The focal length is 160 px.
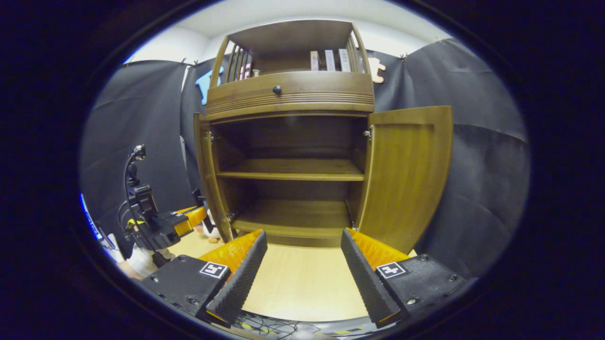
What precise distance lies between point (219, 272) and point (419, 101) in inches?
51.23

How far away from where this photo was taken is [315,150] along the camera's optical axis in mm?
819

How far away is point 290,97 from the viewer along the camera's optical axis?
39.5 centimetres

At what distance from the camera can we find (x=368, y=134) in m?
0.40

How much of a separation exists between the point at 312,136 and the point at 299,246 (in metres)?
0.64

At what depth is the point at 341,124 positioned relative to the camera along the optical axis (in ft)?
2.47

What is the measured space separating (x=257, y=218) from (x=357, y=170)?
1.757 ft

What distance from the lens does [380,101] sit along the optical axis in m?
0.84

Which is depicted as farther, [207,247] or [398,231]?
[207,247]

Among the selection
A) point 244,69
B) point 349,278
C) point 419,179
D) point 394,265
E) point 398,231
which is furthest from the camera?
point 244,69

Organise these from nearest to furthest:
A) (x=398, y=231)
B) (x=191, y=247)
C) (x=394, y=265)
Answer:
1. (x=394, y=265)
2. (x=398, y=231)
3. (x=191, y=247)

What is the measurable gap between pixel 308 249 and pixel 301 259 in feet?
0.25

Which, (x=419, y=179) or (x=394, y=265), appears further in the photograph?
(x=419, y=179)

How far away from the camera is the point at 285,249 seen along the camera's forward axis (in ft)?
1.95

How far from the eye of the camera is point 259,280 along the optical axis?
1.318ft

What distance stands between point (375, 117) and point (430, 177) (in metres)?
0.25

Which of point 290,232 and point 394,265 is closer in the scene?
point 394,265

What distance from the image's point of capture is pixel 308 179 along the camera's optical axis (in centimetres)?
48.1

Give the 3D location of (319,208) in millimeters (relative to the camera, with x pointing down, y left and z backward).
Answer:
(215, -88, -811)

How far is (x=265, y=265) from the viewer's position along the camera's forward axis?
48.8 cm

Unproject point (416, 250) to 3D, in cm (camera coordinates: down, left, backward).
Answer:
(69.3, -89.4, -78.0)

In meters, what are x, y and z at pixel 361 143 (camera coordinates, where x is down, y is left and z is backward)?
(-0.127, -0.213, -0.514)

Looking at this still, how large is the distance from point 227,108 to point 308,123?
460 mm
